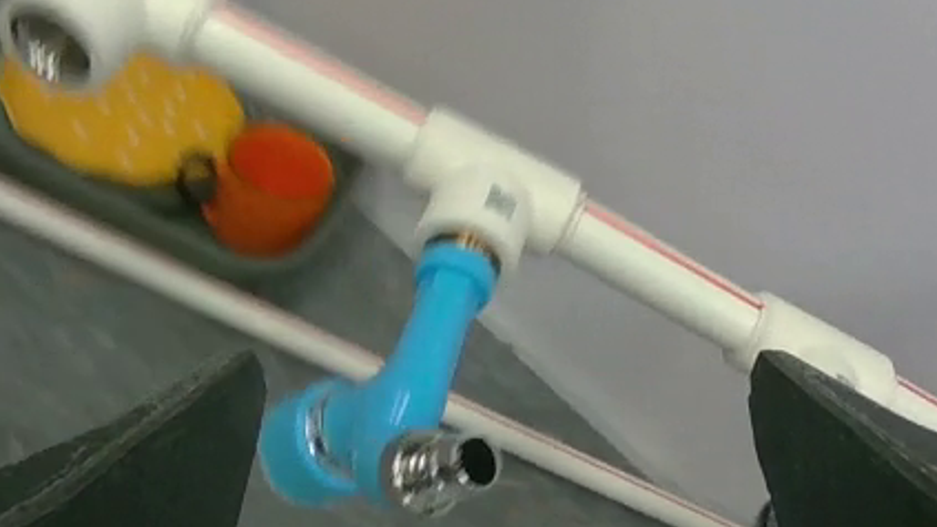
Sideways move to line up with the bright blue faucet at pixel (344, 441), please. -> Probably 4.9 centimetres left.
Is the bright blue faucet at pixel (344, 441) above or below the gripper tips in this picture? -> In the picture, the bright blue faucet at pixel (344, 441) is below the gripper tips.
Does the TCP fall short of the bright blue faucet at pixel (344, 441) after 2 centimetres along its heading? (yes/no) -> yes
